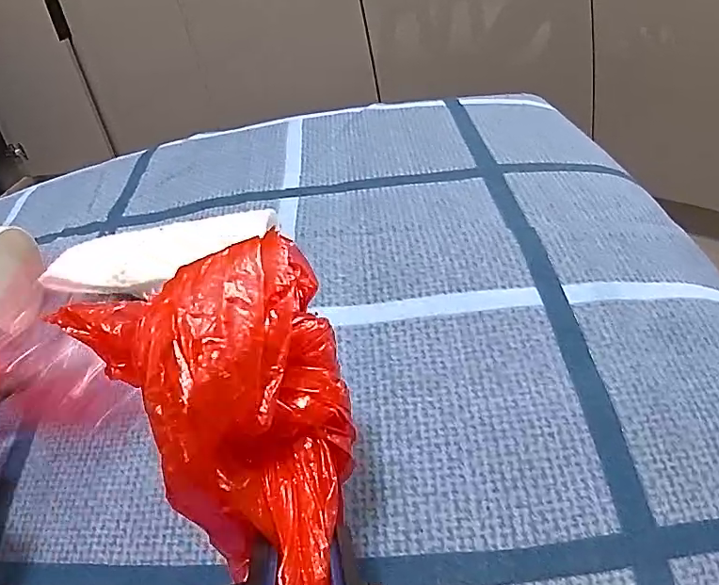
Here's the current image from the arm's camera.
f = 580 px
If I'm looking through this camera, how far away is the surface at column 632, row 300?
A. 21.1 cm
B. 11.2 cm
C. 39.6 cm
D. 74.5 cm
A
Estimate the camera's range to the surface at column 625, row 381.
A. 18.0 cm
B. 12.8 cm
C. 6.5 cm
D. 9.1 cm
A
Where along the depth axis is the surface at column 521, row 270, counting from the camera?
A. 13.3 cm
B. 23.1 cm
B
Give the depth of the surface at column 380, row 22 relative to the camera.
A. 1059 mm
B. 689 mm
A
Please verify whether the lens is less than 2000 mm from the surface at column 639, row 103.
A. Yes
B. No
A
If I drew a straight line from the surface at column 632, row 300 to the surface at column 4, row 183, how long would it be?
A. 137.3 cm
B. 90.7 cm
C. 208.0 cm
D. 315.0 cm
C
